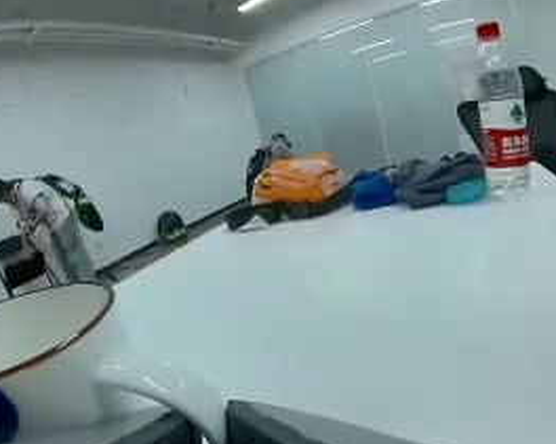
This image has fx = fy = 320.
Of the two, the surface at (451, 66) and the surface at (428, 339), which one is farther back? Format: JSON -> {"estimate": "surface at (451, 66)"}
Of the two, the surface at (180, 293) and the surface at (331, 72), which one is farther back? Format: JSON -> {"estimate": "surface at (331, 72)"}
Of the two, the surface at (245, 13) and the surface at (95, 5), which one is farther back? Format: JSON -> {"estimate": "surface at (245, 13)"}
